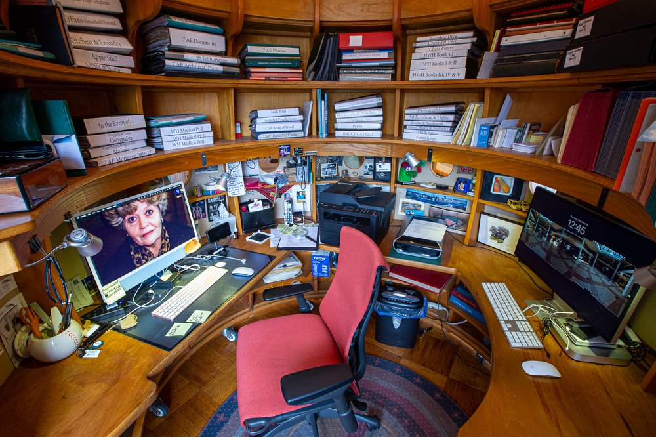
the imac computer seen at (137, 237) camera range = 1.57 meters
the red book seen at (589, 128) z distance from camera = 1.23 meters
further back: the white keyboard seen at (189, 293) or the surface at (134, 368) = The white keyboard seen at (189, 293)
the chair seat cushion z-depth = 1.47 meters
nearer the camera, the surface at (271, 120) or the surface at (41, 9) = The surface at (41, 9)
depth at the surface at (273, 366) = 1.44 meters
the imac computer seen at (137, 237) ↔ the white keyboard seen at (189, 293) distance = 0.32 meters
